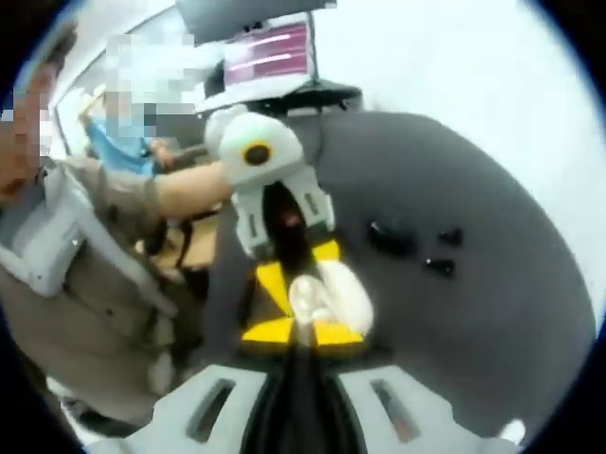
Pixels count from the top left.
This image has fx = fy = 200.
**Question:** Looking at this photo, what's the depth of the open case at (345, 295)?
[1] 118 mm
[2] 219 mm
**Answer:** [1]

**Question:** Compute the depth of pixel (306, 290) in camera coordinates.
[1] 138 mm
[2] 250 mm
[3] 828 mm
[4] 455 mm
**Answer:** [1]

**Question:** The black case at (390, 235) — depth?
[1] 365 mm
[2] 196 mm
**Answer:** [2]

